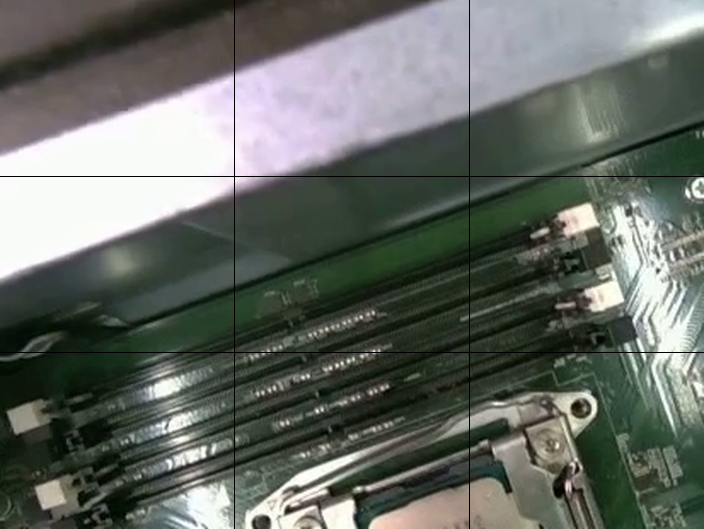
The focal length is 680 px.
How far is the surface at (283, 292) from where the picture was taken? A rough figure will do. 7 inches
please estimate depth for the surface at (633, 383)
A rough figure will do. 7 inches
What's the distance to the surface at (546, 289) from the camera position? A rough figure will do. 7 inches
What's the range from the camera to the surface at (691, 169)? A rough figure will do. 7 inches
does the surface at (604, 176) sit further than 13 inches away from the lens no
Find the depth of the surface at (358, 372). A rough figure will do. 7 inches
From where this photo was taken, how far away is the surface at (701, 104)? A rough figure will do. 7 inches
